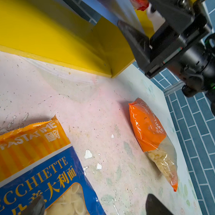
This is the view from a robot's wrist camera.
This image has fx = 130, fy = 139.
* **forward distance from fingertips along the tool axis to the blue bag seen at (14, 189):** 3 centimeters
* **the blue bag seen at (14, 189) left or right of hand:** Left
